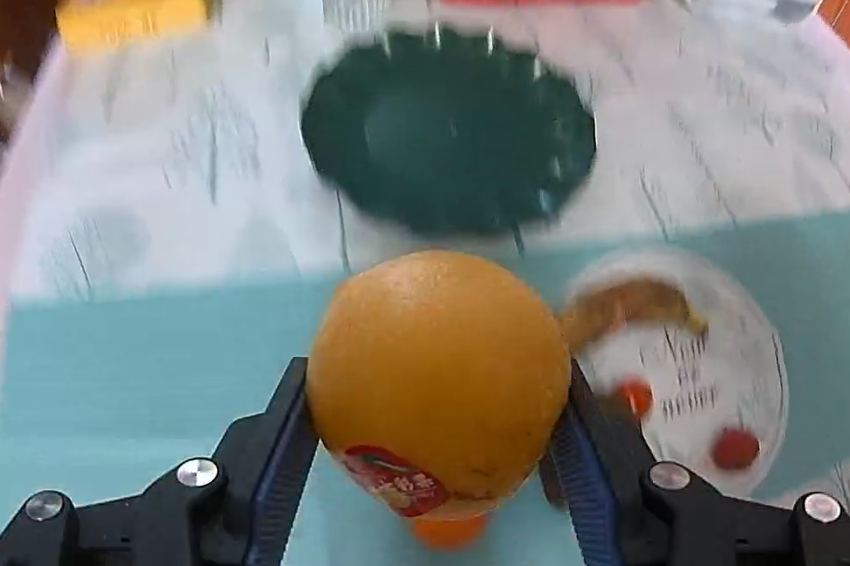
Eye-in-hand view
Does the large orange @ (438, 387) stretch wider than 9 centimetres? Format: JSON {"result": false}
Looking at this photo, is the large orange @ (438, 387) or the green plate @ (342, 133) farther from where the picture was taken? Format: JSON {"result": "green plate"}
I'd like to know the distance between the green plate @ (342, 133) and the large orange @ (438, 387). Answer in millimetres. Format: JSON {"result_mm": 366}
